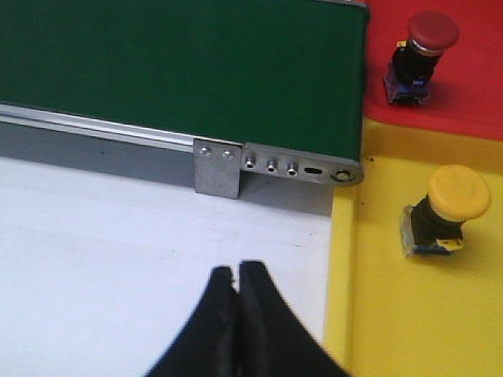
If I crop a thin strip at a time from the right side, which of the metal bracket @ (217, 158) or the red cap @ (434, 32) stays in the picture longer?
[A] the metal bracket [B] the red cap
[A] the metal bracket

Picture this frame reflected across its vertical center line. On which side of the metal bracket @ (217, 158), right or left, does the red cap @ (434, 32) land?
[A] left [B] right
[A] left

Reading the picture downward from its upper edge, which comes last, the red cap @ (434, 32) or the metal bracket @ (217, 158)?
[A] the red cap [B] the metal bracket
[B] the metal bracket

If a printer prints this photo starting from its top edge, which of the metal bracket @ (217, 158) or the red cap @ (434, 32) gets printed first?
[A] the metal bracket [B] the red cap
[B] the red cap

